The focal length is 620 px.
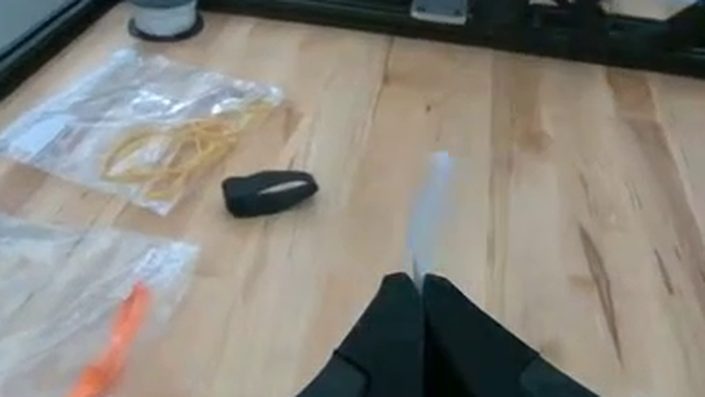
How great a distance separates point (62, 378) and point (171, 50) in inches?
12.74

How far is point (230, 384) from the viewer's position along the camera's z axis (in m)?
0.290

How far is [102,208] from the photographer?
377 millimetres

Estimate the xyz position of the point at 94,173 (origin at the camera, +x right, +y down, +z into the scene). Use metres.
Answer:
(-0.166, -0.016, 0.401)

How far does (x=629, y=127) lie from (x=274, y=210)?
288 mm

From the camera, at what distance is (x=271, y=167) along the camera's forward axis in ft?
1.367

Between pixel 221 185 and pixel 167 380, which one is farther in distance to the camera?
pixel 221 185

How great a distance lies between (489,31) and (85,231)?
0.381 meters

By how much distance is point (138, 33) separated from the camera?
0.547 meters

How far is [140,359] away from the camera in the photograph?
0.297 meters

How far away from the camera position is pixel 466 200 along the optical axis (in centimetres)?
40.1

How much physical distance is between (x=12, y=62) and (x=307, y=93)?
0.226m

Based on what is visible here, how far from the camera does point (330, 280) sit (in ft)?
1.122

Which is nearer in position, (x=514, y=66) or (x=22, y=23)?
(x=514, y=66)

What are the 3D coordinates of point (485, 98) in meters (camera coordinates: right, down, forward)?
(0.108, -0.080, 0.501)

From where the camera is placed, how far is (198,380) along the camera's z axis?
29.0 centimetres

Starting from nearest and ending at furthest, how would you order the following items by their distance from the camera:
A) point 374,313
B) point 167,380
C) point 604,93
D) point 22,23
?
point 374,313, point 167,380, point 604,93, point 22,23
